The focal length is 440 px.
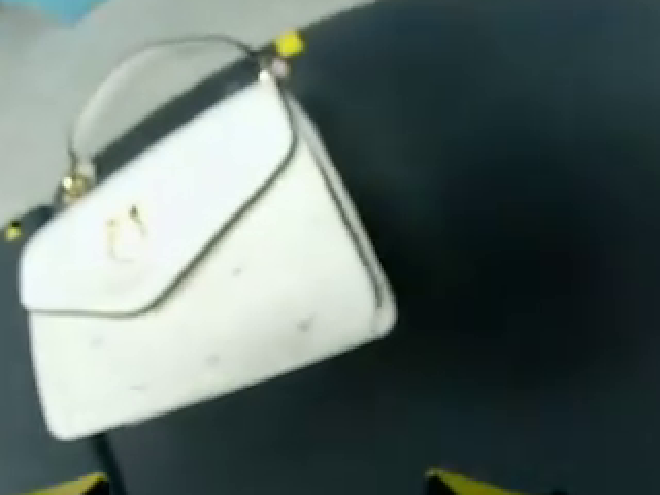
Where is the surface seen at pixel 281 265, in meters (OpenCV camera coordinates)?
(-0.019, 0.007, 0.175)

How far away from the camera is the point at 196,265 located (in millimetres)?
184

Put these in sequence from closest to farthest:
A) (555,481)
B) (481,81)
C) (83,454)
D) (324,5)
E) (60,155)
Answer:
(555,481) < (481,81) < (83,454) < (324,5) < (60,155)

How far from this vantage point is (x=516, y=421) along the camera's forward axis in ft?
0.658

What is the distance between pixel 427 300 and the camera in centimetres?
22.0

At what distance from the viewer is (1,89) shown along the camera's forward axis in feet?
4.738

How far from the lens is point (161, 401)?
0.179m

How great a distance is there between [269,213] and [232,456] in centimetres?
15.2

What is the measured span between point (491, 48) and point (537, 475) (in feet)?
0.767

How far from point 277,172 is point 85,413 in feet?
0.513

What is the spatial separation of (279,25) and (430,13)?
1025 mm

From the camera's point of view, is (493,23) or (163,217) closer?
(163,217)

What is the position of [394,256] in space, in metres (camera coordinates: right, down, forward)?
(0.034, 0.004, 0.227)

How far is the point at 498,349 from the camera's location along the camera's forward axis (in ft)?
0.682

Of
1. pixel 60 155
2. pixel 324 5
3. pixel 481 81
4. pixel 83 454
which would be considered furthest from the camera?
pixel 60 155

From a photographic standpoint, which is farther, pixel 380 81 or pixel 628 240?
pixel 380 81

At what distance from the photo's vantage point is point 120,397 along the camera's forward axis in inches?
7.28

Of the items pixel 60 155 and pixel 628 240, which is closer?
pixel 628 240

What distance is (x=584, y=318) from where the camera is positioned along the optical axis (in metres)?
0.198

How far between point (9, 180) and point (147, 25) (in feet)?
2.593

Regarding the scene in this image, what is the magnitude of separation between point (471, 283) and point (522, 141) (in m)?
0.082

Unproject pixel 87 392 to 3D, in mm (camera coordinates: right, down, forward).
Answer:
(-124, 72, 191)

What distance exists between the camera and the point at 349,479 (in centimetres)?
21.7
